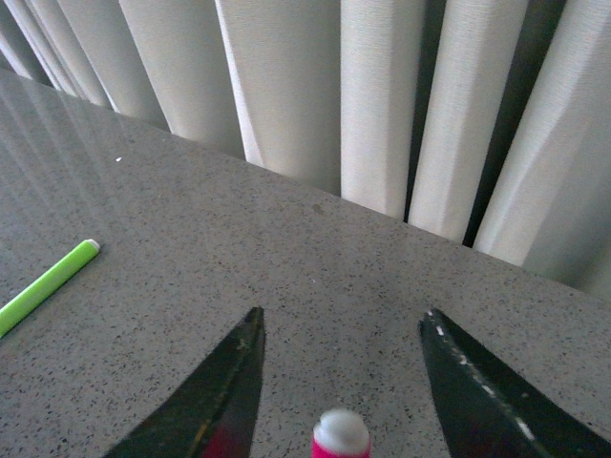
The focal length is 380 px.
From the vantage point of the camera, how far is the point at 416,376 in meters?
0.246

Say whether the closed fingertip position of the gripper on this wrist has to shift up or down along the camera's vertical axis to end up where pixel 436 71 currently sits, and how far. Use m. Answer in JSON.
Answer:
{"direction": "up", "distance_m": 0.124}

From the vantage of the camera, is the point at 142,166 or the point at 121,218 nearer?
the point at 121,218

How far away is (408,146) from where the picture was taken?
30.0cm

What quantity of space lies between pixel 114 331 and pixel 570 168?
341 mm

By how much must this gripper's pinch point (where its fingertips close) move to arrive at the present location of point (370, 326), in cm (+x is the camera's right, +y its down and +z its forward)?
(3.9, 4.5, 17.6)

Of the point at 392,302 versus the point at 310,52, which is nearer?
the point at 392,302

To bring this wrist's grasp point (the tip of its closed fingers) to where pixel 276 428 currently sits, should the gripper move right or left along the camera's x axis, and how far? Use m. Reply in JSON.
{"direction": "left", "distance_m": 0.026}

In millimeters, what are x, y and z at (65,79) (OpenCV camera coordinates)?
(-391, -251, 611)

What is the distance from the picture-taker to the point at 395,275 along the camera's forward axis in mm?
311

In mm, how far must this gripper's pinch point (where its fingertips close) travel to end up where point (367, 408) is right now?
161

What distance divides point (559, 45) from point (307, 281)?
0.223m

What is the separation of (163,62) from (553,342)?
0.436 m

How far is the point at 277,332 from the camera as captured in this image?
0.278 meters

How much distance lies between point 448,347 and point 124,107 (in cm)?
57.0

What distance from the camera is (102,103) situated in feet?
1.932

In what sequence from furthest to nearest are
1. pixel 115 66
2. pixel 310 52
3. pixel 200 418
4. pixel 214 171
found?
pixel 115 66 → pixel 214 171 → pixel 310 52 → pixel 200 418

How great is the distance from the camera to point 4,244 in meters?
0.377

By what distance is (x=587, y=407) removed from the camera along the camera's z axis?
224 millimetres

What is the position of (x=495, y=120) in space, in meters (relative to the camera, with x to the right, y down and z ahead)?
(0.128, -0.076, 0.255)

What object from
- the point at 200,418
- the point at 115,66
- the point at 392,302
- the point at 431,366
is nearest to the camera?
the point at 200,418

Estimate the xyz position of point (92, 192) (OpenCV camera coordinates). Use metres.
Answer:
(-0.244, -0.047, 0.431)

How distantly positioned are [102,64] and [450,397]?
555 mm

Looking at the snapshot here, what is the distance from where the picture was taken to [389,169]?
314 mm

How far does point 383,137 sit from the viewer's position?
28.8cm

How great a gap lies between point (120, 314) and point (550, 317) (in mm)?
324

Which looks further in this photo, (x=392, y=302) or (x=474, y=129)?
(x=392, y=302)
